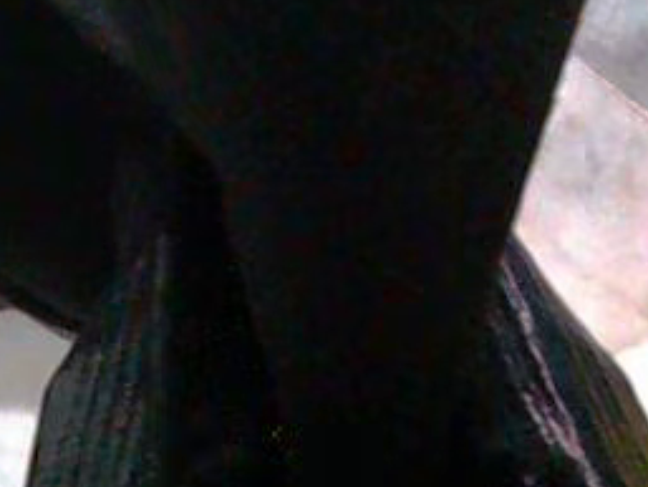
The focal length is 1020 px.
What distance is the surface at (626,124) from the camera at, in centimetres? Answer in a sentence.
From the viewpoint of this photo, the surface at (626,124) is 76.6cm away.
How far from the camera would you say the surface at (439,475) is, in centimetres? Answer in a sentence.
The surface at (439,475) has a depth from the camera of 6.4cm.
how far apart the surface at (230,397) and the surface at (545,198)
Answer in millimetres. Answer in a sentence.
Going straight from the surface at (230,397) to the surface at (545,198) covers 706mm.
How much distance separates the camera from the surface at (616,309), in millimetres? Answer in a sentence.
The distance between the lens and the surface at (616,309) is 757mm.
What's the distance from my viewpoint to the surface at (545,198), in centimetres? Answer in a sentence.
The depth of the surface at (545,198) is 74.8cm.
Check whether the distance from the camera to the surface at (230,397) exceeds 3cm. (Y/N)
Y
